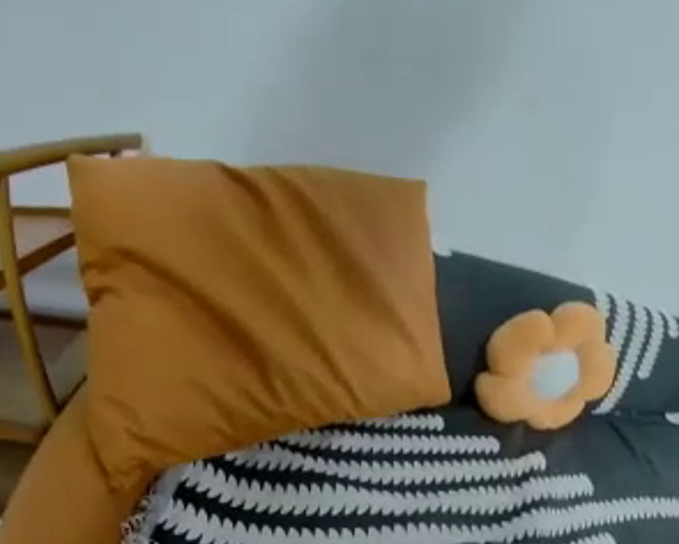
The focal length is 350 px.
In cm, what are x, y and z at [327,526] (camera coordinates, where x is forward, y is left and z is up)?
(37.5, 3.7, -31.2)

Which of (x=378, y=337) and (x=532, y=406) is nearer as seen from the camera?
(x=378, y=337)

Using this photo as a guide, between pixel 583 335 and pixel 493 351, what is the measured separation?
0.188m

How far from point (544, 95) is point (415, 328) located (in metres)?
0.478

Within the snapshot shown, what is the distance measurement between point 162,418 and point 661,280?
39.39 inches

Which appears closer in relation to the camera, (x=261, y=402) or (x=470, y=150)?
(x=261, y=402)

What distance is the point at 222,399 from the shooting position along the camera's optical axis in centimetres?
37.1

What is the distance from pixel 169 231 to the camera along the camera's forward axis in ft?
1.333

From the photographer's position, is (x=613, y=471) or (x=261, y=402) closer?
(x=261, y=402)

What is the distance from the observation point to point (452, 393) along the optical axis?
652 mm

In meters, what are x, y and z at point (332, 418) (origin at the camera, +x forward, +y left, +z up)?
(0.437, 0.017, -0.187)

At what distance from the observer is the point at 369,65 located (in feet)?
1.901

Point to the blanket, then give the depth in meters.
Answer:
(420, 480), 0.458 meters

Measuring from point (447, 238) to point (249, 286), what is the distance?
0.388 m

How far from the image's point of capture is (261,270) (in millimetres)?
433

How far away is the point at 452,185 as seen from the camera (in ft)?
2.053

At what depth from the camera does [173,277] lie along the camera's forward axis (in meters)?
0.390

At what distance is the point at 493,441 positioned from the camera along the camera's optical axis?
545mm
